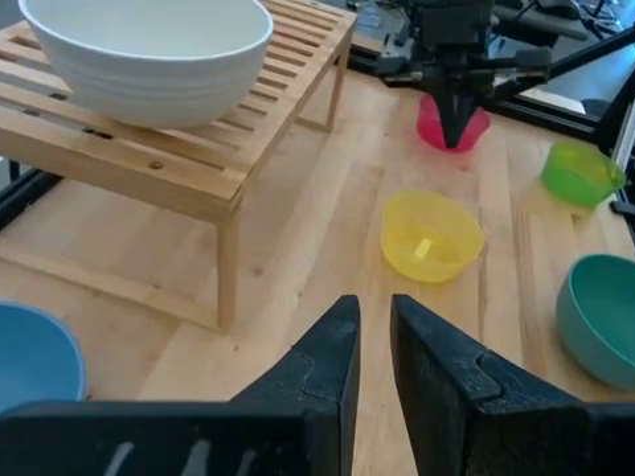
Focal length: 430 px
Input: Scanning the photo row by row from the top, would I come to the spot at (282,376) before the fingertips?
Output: no
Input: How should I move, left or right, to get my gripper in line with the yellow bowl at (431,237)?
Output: right
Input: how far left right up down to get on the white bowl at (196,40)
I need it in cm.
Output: 12.4 to the left; 9.0 up
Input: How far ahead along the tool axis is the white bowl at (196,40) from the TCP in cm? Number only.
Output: 27.2
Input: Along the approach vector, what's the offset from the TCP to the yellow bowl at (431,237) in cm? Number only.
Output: 40.6
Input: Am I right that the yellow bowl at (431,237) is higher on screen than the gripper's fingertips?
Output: yes
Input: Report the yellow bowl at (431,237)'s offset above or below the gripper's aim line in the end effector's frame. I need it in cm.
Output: 12.1 down
